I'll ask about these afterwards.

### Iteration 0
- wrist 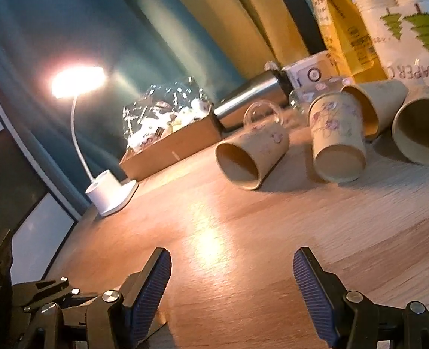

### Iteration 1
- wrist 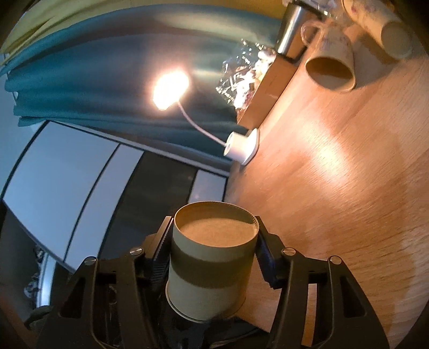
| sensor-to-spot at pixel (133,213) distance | 539 mm |
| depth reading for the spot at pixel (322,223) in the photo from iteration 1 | 155 mm |
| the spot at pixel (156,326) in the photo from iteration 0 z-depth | 185 mm |
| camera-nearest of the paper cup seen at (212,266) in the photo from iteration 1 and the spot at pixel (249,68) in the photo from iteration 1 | The paper cup seen at (212,266) in the photo from iteration 1 |
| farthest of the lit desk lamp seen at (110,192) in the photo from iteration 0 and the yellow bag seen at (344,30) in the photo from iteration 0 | The lit desk lamp |
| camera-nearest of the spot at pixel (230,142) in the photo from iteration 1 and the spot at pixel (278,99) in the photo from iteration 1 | The spot at pixel (278,99) in the photo from iteration 1 |
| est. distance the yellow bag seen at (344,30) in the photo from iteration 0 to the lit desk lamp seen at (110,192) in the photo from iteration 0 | 593 mm |
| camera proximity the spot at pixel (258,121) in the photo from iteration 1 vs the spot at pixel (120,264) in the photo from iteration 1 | The spot at pixel (120,264) in the photo from iteration 1 |
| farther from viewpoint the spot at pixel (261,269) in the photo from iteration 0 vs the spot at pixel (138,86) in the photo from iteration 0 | The spot at pixel (138,86) in the photo from iteration 0 |
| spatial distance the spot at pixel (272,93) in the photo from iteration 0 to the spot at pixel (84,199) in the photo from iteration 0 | 652 mm |
